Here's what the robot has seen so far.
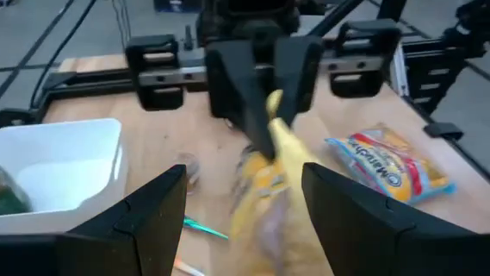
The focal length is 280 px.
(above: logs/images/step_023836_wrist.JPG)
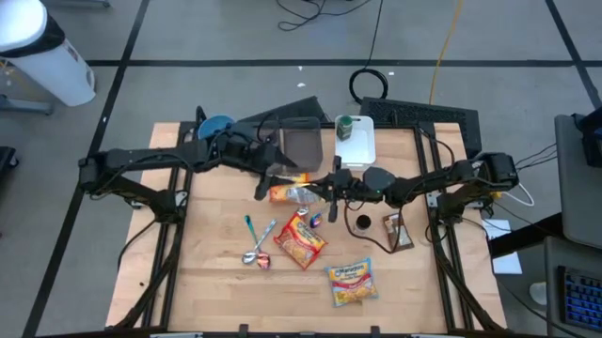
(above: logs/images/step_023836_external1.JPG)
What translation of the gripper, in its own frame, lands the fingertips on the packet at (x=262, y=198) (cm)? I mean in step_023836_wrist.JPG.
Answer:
right 1.2 cm, down 2.5 cm and forward 1.8 cm
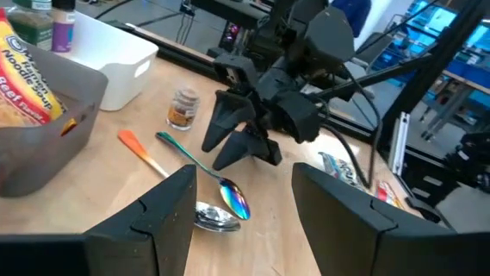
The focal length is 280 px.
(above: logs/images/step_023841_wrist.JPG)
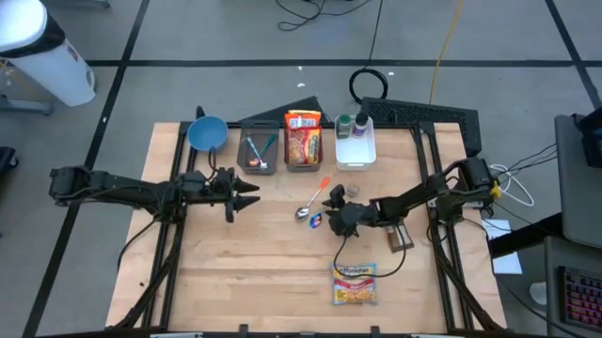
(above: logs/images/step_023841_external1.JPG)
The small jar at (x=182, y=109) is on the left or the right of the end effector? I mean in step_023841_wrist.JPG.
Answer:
left
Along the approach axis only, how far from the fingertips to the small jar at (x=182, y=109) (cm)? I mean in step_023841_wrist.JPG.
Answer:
about 30.0 cm
